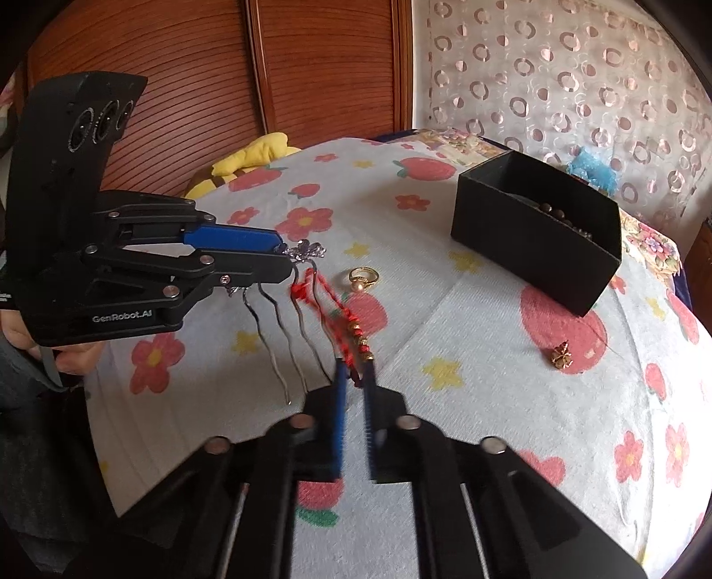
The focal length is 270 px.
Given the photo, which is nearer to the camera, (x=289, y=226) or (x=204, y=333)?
(x=204, y=333)

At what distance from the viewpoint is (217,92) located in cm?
57.5

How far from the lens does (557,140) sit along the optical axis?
49.08 inches

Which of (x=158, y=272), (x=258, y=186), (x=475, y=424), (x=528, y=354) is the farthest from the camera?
(x=258, y=186)

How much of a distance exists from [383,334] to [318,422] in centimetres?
8.5

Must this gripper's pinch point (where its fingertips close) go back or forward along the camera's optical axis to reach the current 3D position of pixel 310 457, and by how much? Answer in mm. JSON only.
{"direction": "back", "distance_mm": 62}

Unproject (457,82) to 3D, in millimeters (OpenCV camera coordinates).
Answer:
(775, -1646, 1480)

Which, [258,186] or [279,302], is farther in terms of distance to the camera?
[258,186]

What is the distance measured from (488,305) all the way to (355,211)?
0.482 feet

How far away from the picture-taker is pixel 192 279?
105 millimetres

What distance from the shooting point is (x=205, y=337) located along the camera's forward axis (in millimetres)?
163

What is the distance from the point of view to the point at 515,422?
0.114 meters

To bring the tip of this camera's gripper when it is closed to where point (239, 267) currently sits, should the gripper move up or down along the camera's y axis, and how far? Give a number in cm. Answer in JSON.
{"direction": "up", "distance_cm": 5.3}

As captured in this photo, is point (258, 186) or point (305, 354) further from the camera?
point (258, 186)

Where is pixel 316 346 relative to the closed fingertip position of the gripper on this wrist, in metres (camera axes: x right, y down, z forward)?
(-0.023, -0.010, 0.026)

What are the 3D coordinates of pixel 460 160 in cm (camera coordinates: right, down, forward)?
(44.3, -58.8, 98.5)

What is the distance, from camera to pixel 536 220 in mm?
142

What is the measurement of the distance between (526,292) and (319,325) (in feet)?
0.477

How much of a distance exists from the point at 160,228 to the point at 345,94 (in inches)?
42.46

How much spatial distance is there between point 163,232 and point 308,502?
0.545 feet

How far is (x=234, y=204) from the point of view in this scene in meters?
0.284

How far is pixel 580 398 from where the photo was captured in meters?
0.113

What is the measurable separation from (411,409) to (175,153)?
88.2 cm

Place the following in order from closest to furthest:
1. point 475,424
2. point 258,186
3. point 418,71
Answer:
point 475,424
point 258,186
point 418,71

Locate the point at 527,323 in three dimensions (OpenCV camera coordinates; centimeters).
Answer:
(11.2, 1.5, 15.3)

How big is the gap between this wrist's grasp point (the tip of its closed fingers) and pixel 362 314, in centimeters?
4.8

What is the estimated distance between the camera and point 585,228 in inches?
7.70
